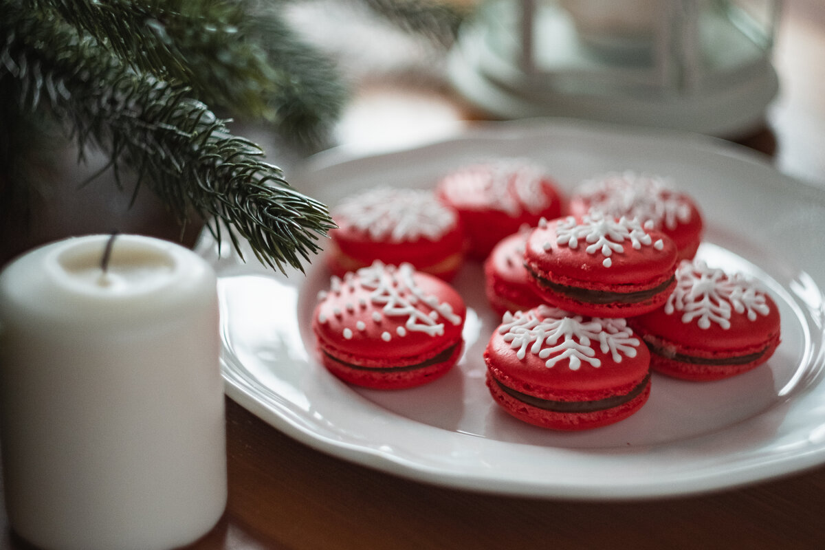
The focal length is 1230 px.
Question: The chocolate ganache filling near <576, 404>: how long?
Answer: 3.9 centimetres

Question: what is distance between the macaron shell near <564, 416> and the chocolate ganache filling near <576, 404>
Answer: 0.5 centimetres

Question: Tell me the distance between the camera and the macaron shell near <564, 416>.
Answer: 34.0 centimetres

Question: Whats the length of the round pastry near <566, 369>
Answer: 4.6 centimetres

